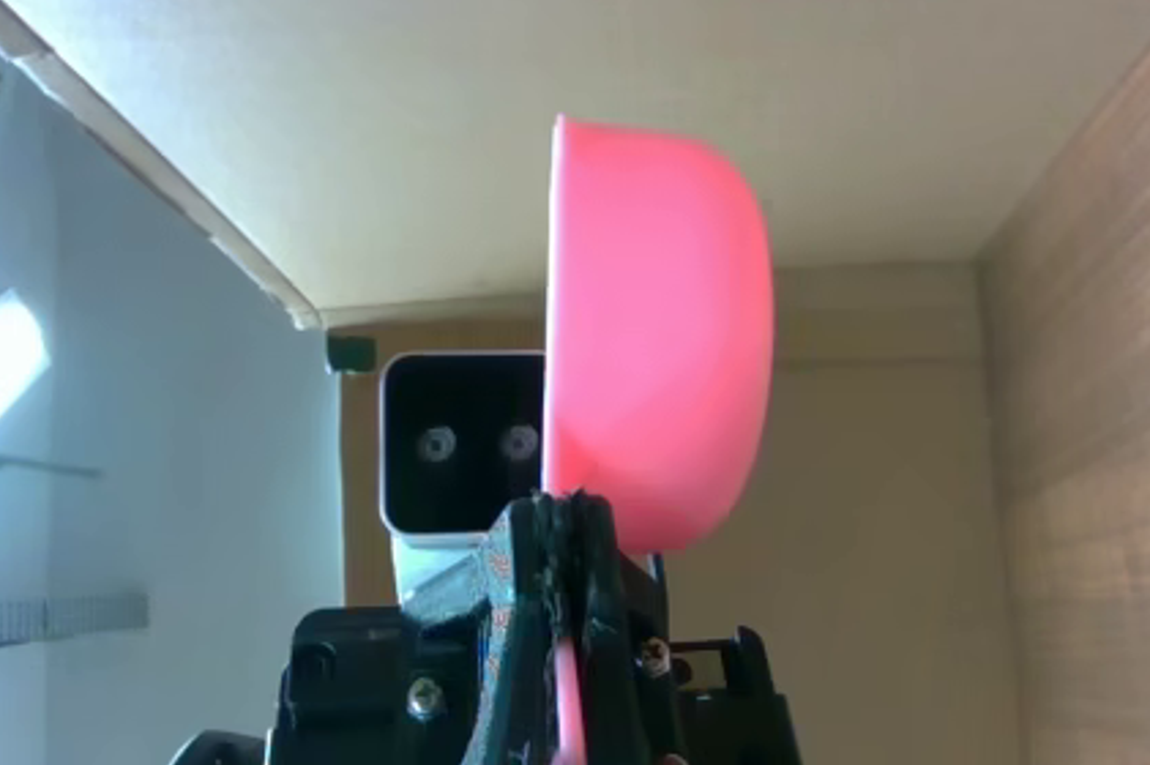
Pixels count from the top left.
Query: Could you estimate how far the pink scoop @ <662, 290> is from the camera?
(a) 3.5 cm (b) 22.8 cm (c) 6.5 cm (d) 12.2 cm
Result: (d)
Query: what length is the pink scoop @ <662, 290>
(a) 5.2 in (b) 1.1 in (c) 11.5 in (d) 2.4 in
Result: (d)
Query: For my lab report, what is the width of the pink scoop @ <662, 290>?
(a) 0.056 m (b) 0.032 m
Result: (b)
